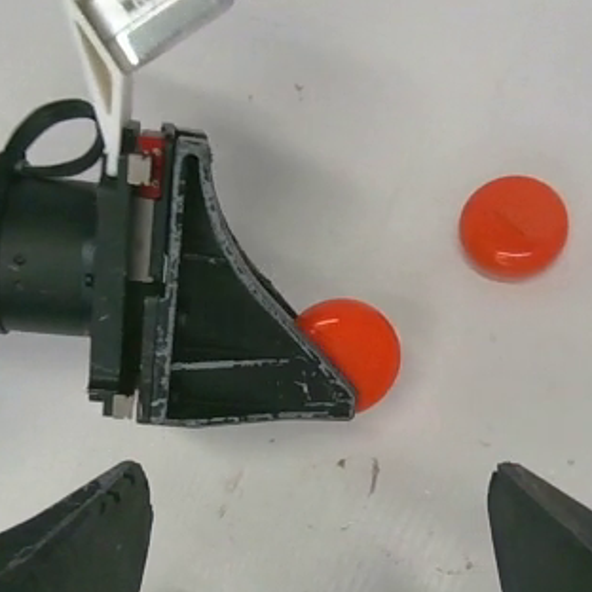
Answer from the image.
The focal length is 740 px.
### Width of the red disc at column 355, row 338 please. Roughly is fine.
about 3 cm

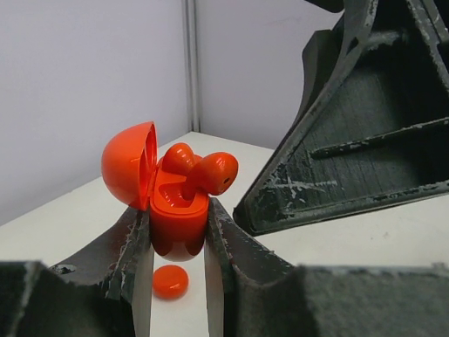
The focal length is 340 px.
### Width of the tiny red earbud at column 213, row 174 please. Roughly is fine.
about 2 cm

